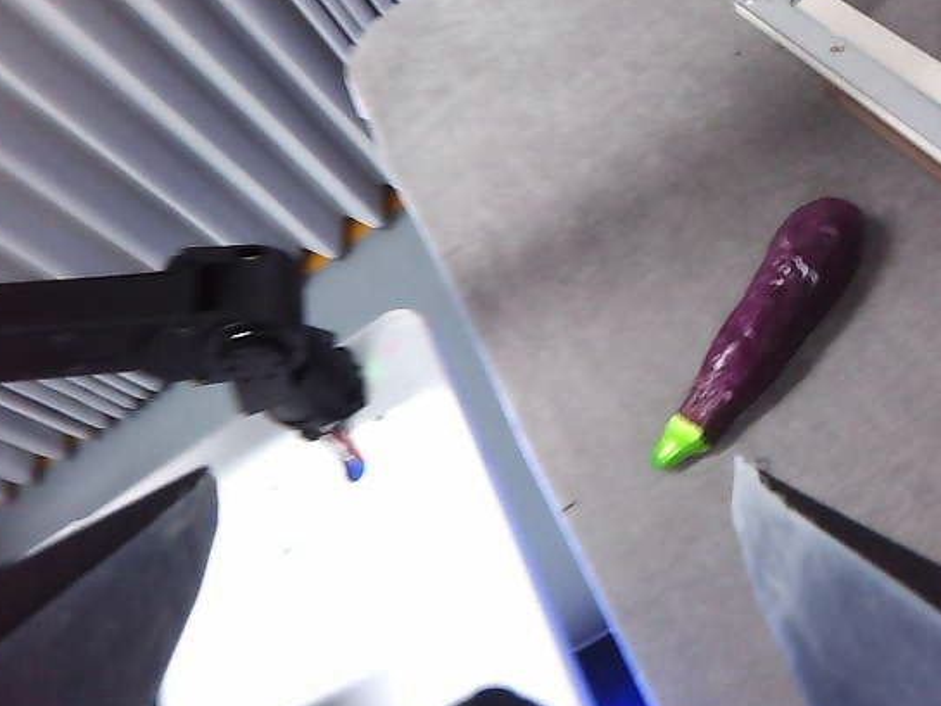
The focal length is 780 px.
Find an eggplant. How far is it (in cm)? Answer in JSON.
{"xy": [769, 323], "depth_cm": 39.6}
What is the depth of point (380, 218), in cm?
178.2
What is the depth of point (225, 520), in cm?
54.8
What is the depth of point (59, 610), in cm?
8.7
